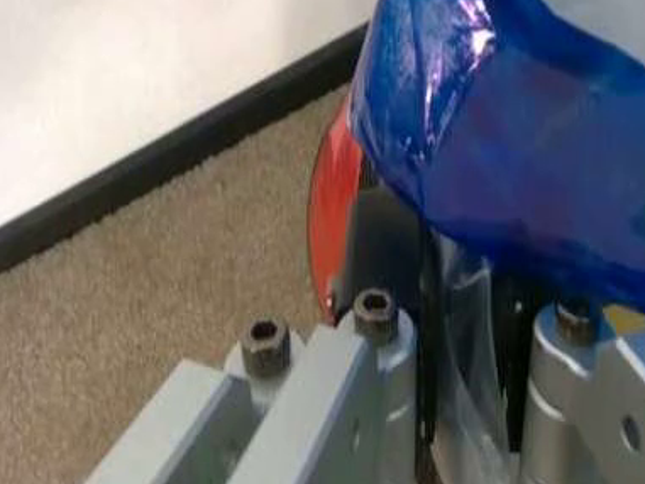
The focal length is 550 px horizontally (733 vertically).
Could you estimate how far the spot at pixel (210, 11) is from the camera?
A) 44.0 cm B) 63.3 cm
A)
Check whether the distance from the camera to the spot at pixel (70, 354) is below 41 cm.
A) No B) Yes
A)
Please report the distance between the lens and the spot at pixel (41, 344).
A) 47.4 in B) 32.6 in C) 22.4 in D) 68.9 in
C)
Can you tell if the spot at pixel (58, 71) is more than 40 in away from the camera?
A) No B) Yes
A)
